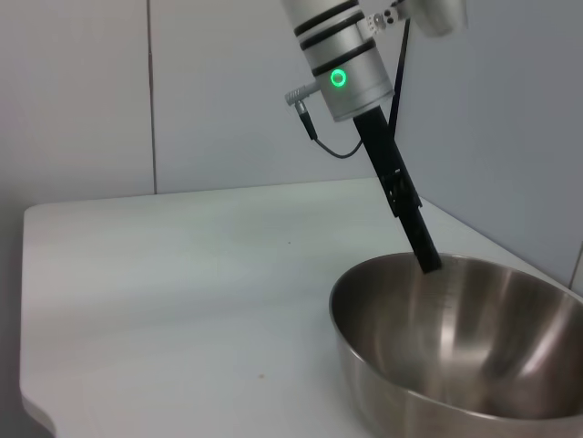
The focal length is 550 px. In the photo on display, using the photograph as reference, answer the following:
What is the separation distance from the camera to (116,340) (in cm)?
51.4

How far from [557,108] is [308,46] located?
38.8 centimetres

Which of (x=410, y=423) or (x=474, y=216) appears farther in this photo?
(x=474, y=216)

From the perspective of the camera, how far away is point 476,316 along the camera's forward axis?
0.51 m

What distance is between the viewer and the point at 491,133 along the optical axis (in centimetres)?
75.5

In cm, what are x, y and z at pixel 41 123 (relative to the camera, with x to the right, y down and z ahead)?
(-33.8, -12.8, 73.6)

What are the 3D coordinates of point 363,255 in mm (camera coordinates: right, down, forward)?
(86, 46, 711)

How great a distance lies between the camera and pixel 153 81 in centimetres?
76.8

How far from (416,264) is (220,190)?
0.44 meters

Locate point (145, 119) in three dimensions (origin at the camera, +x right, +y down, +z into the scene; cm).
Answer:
(-21.6, -14.2, 78.7)

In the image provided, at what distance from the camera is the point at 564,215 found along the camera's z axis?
0.66 metres

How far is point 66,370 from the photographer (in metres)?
0.47

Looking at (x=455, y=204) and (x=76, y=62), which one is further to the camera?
(x=455, y=204)

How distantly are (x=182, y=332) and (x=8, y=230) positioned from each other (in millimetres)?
392

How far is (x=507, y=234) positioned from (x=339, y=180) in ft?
1.03

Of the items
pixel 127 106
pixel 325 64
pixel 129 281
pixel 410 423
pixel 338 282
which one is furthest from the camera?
pixel 127 106

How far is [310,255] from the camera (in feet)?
2.29

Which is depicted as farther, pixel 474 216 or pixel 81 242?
pixel 474 216

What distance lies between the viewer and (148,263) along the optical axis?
25.57 inches

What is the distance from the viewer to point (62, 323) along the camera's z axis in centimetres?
53.1

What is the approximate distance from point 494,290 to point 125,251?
1.384 feet

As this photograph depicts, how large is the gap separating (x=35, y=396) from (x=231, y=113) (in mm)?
505

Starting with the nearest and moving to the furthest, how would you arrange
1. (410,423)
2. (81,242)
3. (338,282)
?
(410,423)
(338,282)
(81,242)
